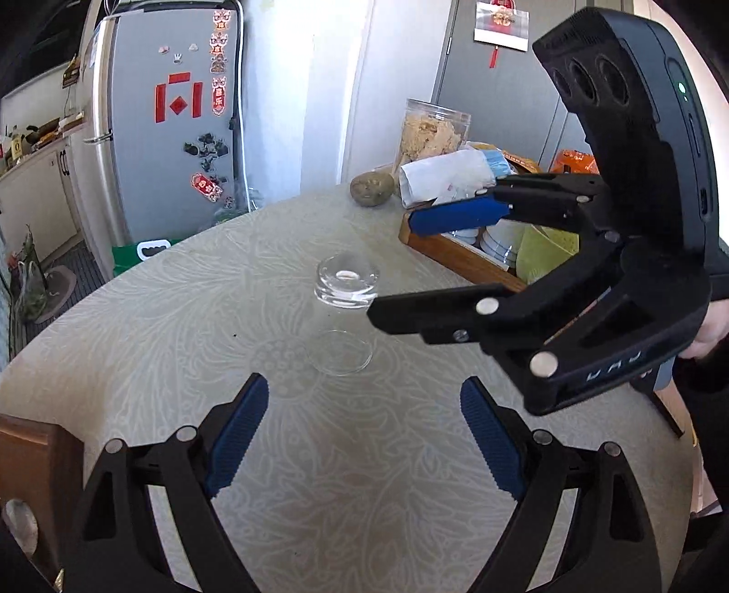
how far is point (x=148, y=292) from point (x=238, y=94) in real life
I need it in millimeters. 690
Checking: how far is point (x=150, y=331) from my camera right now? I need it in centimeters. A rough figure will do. 16
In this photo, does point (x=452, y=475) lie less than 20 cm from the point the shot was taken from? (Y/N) Y
